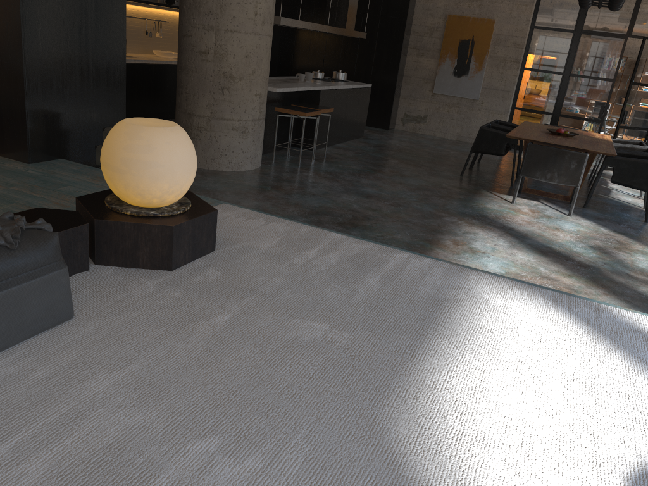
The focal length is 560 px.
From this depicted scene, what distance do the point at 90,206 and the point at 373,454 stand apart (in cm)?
185

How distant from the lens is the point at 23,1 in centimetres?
382

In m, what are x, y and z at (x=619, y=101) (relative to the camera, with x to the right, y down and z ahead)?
(8.16, -3.90, 15.49)

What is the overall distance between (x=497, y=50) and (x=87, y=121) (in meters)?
8.58

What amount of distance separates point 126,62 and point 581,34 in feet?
26.3

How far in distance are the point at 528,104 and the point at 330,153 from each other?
489 centimetres

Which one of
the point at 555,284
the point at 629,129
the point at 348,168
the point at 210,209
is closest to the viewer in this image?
the point at 210,209

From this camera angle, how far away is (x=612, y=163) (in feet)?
22.6

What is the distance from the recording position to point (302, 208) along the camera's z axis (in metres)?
5.58

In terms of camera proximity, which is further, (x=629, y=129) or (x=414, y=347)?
(x=629, y=129)

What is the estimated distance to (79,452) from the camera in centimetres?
152

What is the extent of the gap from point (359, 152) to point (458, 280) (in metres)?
6.03

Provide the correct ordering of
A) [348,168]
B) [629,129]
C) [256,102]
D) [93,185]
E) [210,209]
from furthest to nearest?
[629,129], [348,168], [256,102], [93,185], [210,209]

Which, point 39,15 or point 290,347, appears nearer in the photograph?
point 290,347

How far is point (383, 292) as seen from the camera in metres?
2.79

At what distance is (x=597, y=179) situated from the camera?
7.00 metres

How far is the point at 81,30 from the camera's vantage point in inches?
169

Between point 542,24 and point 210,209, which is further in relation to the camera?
point 542,24

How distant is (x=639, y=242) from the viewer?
19.6 feet

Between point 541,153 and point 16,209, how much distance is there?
5.65 m

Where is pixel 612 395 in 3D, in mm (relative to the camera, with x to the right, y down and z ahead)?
(1106, 585, 2148)

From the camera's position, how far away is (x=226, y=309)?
2.40 meters

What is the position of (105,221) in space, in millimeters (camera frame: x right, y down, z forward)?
(-1004, -98, 2583)
